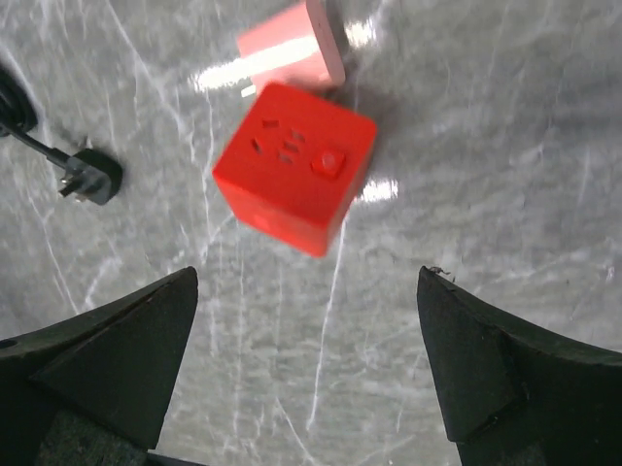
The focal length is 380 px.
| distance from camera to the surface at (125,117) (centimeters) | 27.3 |
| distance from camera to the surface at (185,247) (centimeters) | 31.4 |
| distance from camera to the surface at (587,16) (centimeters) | 16.5 |
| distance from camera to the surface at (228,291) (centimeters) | 32.1 |
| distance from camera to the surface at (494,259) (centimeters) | 23.1 |
